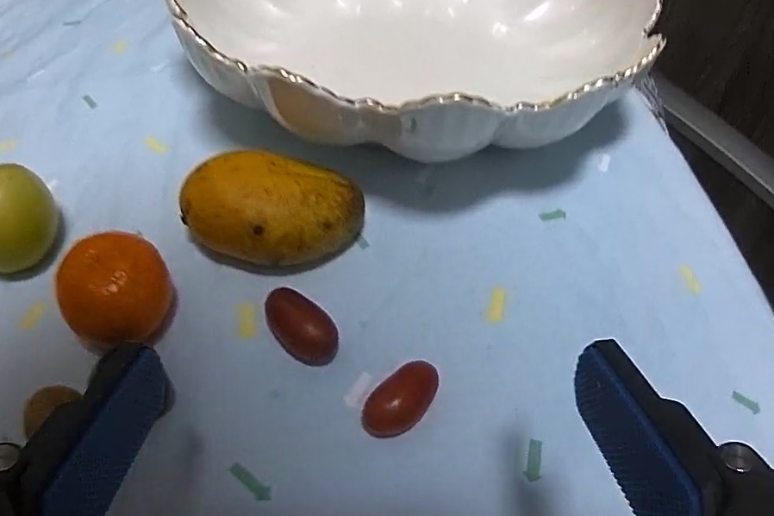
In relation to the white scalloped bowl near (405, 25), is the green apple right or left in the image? left
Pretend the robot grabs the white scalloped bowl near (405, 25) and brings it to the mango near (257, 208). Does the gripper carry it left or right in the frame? left
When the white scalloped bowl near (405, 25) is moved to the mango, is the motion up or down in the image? down
